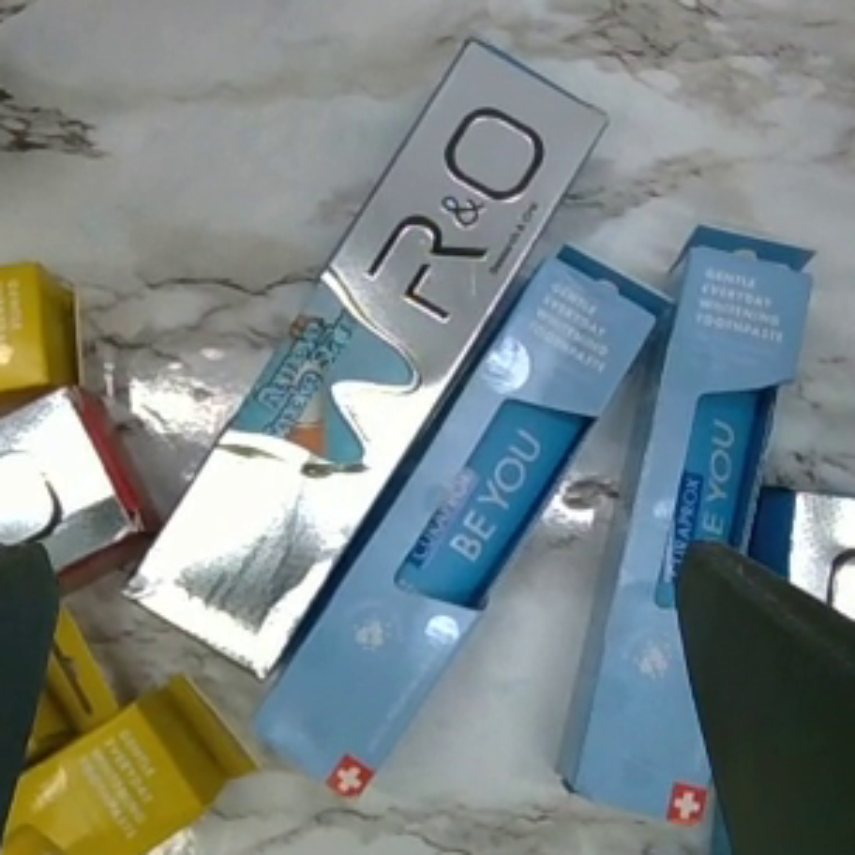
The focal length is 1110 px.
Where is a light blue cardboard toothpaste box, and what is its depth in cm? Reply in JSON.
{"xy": [381, 642], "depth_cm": 30.4}
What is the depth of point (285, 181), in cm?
35.2
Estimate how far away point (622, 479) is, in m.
0.33
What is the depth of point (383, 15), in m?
0.36
